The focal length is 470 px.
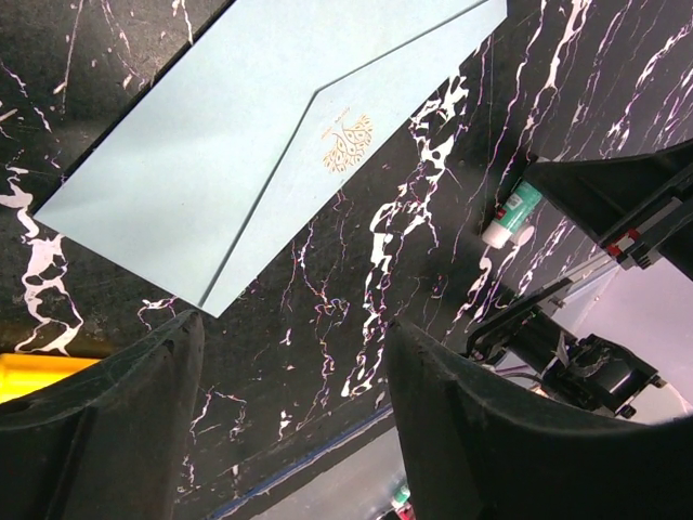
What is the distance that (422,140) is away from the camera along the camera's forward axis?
27.4 centimetres

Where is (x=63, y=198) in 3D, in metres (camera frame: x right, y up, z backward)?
(-0.101, 0.022, -0.157)

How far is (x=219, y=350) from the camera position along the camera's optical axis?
265 mm

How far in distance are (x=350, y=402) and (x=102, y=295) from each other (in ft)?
0.95

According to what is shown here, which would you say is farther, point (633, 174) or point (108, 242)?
point (633, 174)

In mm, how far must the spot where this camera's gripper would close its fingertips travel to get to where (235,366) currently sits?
154

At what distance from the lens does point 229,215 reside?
211mm

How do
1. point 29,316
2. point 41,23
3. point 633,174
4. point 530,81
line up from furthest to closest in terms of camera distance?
1. point 633,174
2. point 530,81
3. point 29,316
4. point 41,23

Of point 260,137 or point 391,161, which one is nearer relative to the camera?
point 260,137

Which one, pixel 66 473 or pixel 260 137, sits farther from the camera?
pixel 260 137

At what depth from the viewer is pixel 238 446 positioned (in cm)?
35.1

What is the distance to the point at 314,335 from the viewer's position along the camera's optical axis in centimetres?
32.3

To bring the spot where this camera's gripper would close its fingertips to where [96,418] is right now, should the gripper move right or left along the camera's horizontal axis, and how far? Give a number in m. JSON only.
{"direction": "left", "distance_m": 0.021}

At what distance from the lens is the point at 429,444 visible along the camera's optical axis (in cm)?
10.1

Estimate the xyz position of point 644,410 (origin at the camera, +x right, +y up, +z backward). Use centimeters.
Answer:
(29.8, -15.1, -49.7)

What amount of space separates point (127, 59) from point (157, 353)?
102 millimetres

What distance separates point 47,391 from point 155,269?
127mm

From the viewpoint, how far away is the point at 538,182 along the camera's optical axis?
36.8 cm

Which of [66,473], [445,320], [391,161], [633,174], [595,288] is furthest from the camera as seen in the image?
[595,288]

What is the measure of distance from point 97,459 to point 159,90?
0.428 ft

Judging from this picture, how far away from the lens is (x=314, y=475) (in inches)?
19.13

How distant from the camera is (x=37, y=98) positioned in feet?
0.44

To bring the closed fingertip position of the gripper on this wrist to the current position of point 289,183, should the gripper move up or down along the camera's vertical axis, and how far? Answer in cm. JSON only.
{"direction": "up", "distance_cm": 5.6}

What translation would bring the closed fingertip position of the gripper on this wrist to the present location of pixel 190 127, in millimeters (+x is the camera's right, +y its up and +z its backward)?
(-42, 70, -26)

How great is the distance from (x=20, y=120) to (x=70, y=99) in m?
0.02

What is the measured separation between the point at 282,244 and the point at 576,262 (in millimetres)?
501

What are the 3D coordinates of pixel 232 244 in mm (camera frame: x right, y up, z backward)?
(-56, 8, -223)
